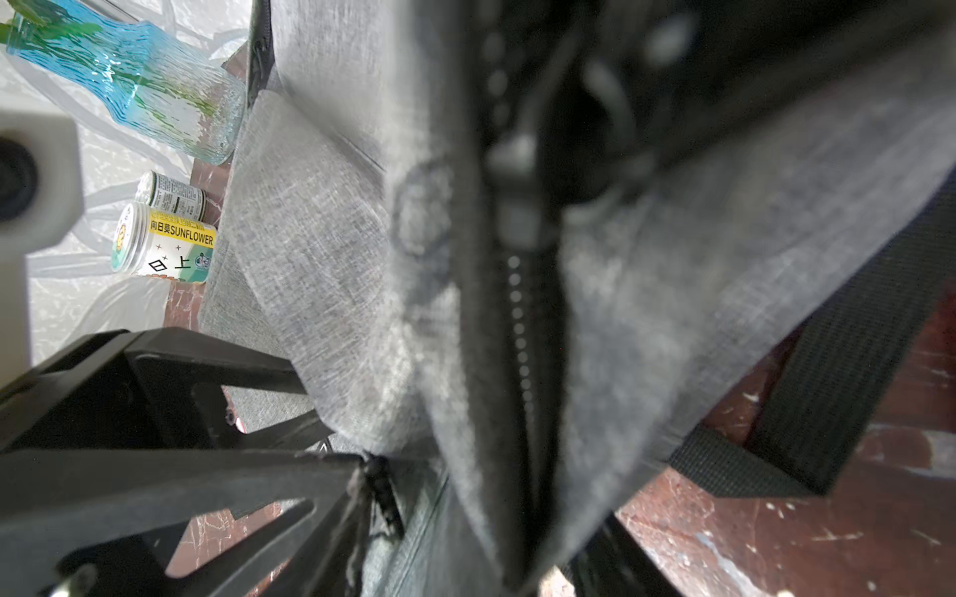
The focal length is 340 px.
How much approach distance remains between the fingertips and the black strap at (851,349), in inches? Just the number.
1.4
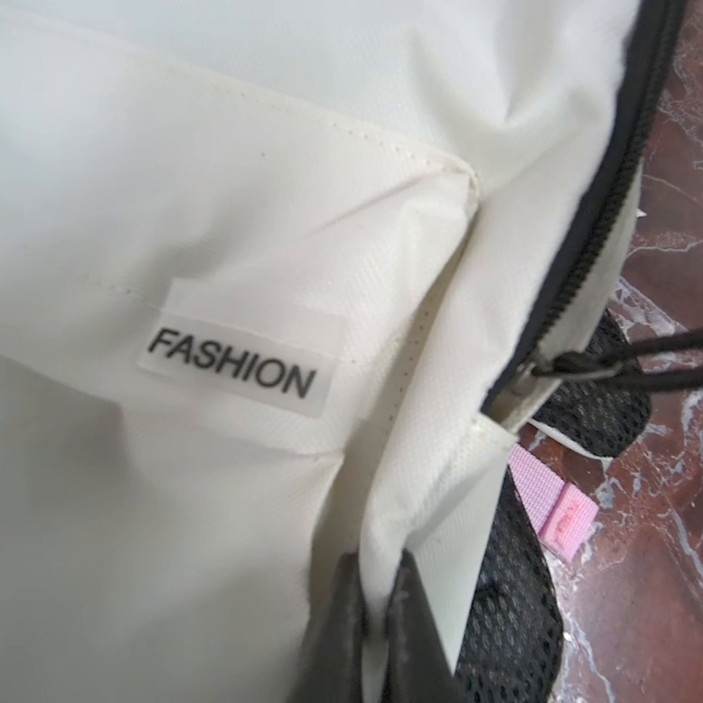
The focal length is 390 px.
How much approach distance remains between the fingertips and the zipper at (651,47), in inches? Just the number.
1.4
